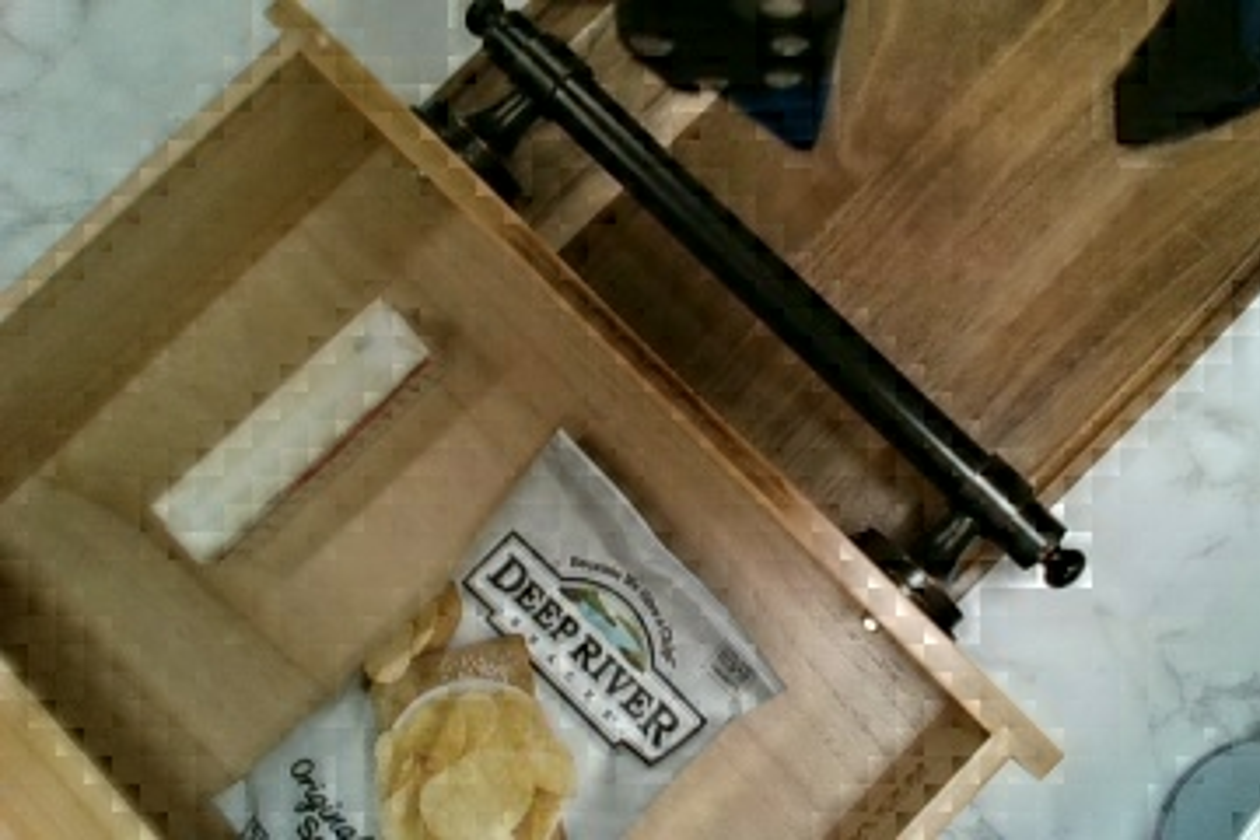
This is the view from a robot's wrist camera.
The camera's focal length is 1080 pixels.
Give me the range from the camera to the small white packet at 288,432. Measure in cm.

About 40.1 centimeters from the camera.

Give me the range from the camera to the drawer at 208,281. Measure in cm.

About 43.3 centimeters from the camera.

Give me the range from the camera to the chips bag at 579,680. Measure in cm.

About 38.8 centimeters from the camera.

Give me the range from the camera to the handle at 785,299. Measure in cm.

About 38.3 centimeters from the camera.

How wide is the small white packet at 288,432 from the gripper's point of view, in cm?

Roughly 2.9 centimeters.

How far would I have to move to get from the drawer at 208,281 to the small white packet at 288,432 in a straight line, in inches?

Approximately 3.2 inches.

